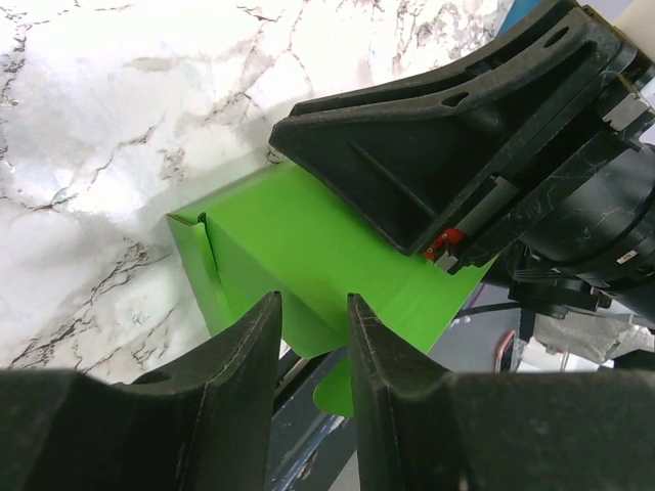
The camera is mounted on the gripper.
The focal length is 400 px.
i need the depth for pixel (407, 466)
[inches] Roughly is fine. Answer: 2
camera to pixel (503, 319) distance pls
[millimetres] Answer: 718
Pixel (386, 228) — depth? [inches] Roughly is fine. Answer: 7
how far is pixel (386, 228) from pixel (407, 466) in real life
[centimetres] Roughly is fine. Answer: 13
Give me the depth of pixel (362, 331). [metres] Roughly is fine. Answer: 0.10
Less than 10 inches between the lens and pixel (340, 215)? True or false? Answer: True.
